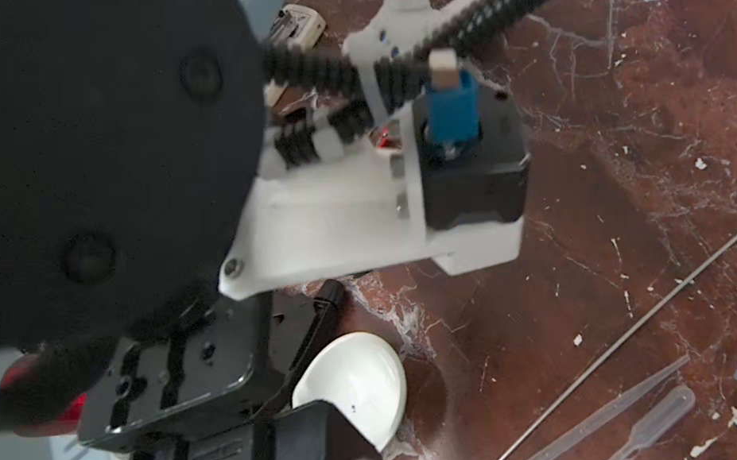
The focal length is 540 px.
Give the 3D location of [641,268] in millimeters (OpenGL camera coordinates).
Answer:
(143, -19, -257)

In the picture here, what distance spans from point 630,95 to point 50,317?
30.8cm

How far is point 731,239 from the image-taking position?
0.239 meters

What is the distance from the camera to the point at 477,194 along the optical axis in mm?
153

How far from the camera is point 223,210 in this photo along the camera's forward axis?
9.2cm

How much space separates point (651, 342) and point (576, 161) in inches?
4.34

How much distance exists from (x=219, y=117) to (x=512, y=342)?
0.738 ft

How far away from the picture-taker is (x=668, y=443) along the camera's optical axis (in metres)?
0.220

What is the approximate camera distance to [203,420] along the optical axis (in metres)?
0.173

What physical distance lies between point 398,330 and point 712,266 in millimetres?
176

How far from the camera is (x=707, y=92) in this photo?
27.6 cm

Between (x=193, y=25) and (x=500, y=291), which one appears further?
(x=500, y=291)

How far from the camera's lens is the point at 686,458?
0.214 m

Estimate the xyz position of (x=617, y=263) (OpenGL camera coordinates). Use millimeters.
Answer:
(133, -17, -265)

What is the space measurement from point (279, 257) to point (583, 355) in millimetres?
168

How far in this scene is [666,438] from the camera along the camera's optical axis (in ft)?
0.727

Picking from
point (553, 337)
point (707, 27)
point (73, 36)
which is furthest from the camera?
point (707, 27)

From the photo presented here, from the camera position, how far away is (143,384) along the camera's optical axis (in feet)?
0.602

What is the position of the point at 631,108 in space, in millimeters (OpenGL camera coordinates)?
(157, 68, -296)

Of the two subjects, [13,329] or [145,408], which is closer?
[13,329]

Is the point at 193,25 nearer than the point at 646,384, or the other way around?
the point at 193,25

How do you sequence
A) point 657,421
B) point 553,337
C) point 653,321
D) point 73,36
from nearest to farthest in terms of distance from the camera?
point 73,36, point 657,421, point 653,321, point 553,337

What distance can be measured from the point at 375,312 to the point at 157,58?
257 mm
